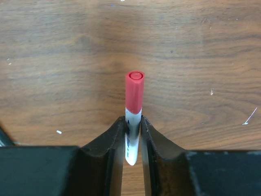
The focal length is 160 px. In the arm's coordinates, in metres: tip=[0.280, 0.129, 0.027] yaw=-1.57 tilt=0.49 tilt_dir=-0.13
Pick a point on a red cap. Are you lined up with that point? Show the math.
Red cap: pixel (134, 92)
Going straight down, the gripper lands at: (132, 119)
Gap right in the picture ≈ 0.000 m
Gap up in the picture ≈ 0.037 m
Picture right, in the arm's axes = (cos(yaw), sin(yaw)) = (cos(-1.57), sin(-1.57)) = (0.001, -1.000)
Picture up, in the arm's axes = (-sin(yaw), cos(yaw)) = (1.000, 0.001)
Move = gap right · picture right + gap up · picture up = 0.000 · (0.001, -1.000) + 0.037 · (1.000, 0.001) = (0.037, 0.000) m
Target = tip + move = (0.280, 0.129) + (0.037, 0.000) = (0.317, 0.129) m
Distance to move = √(0.037² + 0.000²) = 0.037 m
Lined up (within 0.02 m)? 0.037 ≥ 0.02, so no
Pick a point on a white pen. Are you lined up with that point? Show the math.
White pen: pixel (132, 149)
Going straight down, the gripper lands at: (132, 119)
Gap right in the picture ≈ 0.000 m
Gap up in the picture ≈ -0.033 m
Picture right, in the arm's axes = (cos(yaw), sin(yaw)) = (cos(-1.57), sin(-1.57)) = (0.001, -1.000)
Picture up, in the arm's axes = (-sin(yaw), cos(yaw)) = (1.000, 0.001)
Move = gap right · picture right + gap up · picture up = 0.000 · (0.001, -1.000) + (-0.033) · (1.000, 0.001) = (-0.033, 0.000) m
Target = tip + move = (0.280, 0.129) + (-0.033, 0.000) = (0.247, 0.129) m
Distance to move = √((-0.033)² + 0.000²) = 0.033 m
Lined up (within 0.02 m)? 0.033 ≥ 0.02, so no
